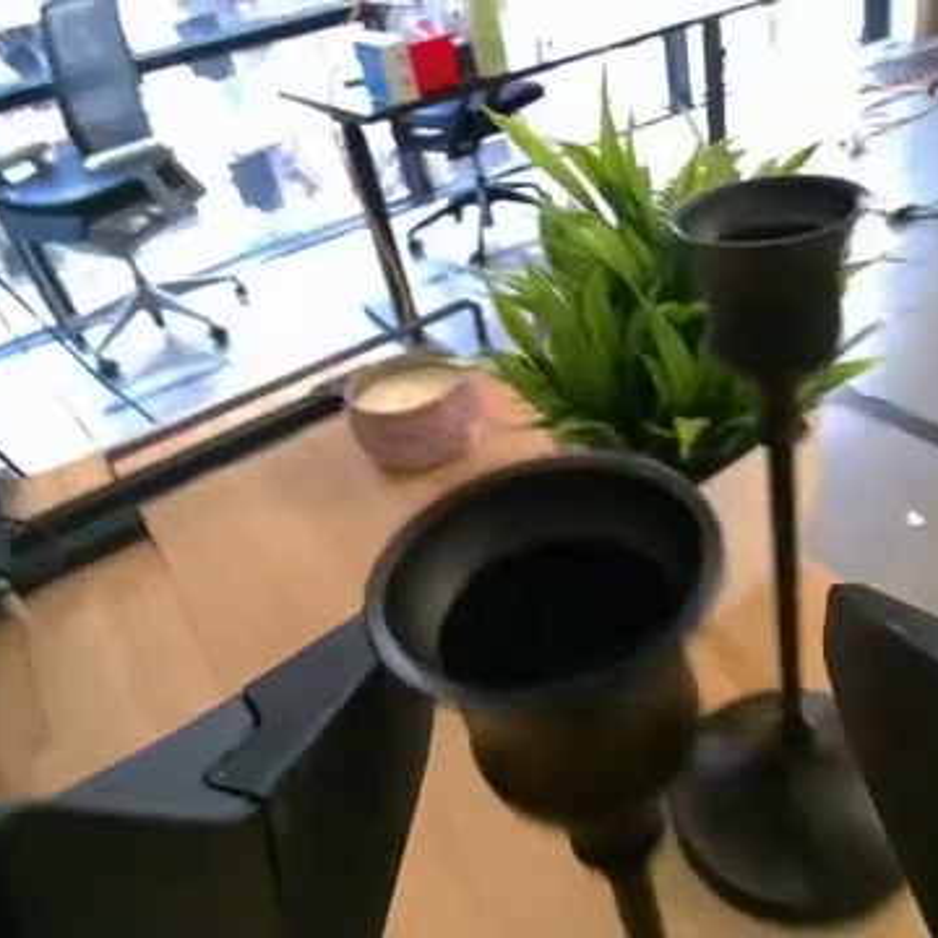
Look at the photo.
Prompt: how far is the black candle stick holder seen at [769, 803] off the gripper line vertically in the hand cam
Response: down 10.2 cm

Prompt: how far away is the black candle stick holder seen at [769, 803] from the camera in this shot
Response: 22.0 cm

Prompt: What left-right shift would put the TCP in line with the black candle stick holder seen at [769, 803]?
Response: right 4.1 cm

